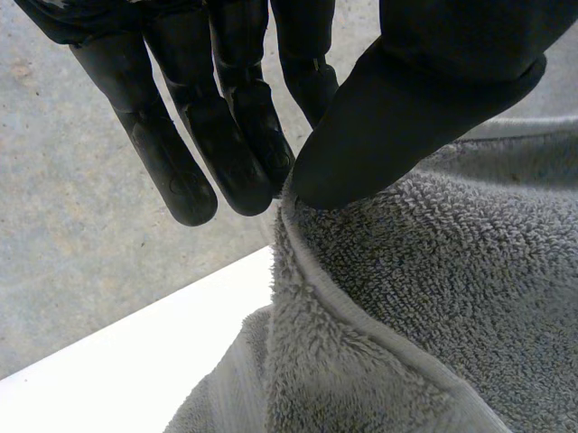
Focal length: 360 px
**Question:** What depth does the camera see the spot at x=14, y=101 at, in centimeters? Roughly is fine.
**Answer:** 52 cm

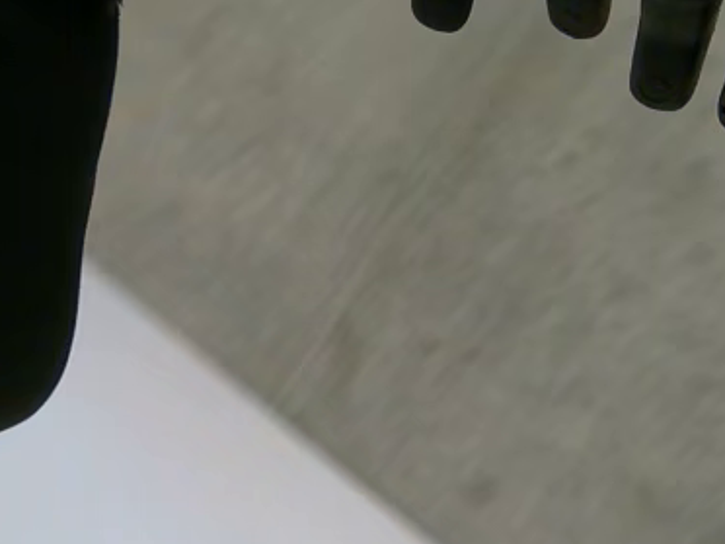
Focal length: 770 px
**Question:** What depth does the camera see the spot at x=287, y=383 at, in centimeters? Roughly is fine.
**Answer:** 76 cm

